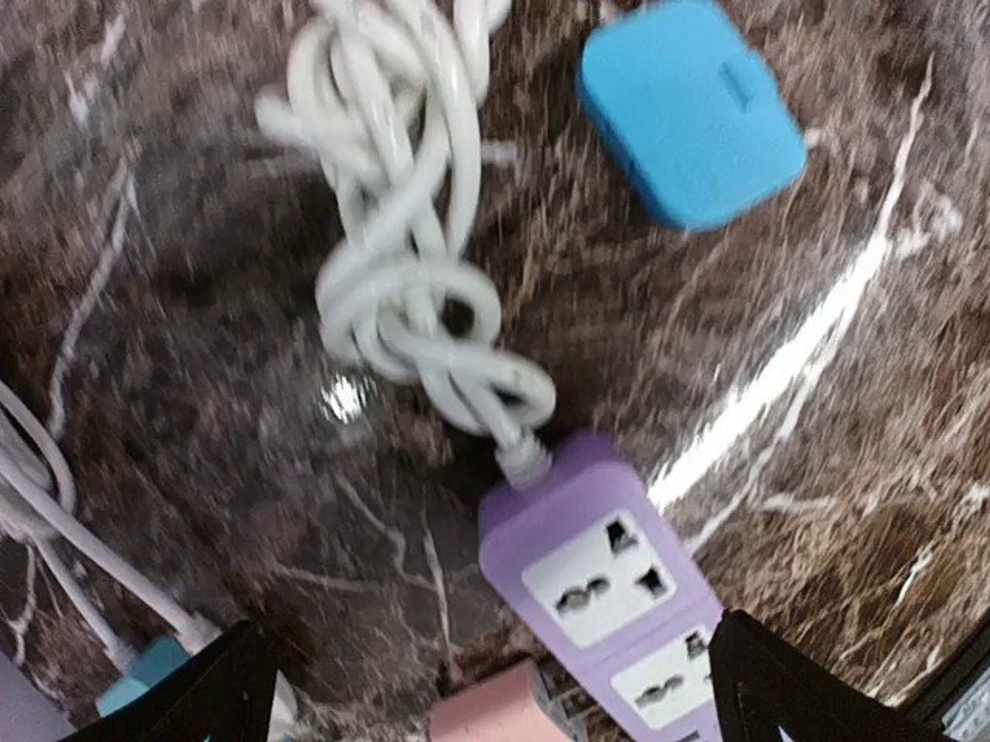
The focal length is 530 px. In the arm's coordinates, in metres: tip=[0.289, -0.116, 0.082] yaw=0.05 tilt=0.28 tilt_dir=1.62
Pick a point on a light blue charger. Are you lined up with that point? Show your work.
Light blue charger: pixel (686, 107)
Going straight down, the gripper lands at: (493, 554)
Offset right in the picture: about 0.057 m
Offset up in the picture: about 0.121 m
Picture right, in the arm's axes = (cos(yaw), sin(yaw)) = (cos(0.05), sin(0.05)) = (0.999, 0.050)
Picture up, in the arm's axes = (-sin(yaw), cos(yaw)) = (-0.050, 0.999)
Move = offset right * picture right + offset up * picture up = 0.057 * (0.999, 0.050) + 0.121 * (-0.050, 0.999) = (0.051, 0.124) m
Target = tip + move = (0.289, -0.116) + (0.051, 0.124) = (0.340, 0.008) m
Length of the move = sqrt(0.051^2 + 0.124^2) = 0.134 m
Lined up (within 0.02 m)? 0.134 >= 0.02, so no
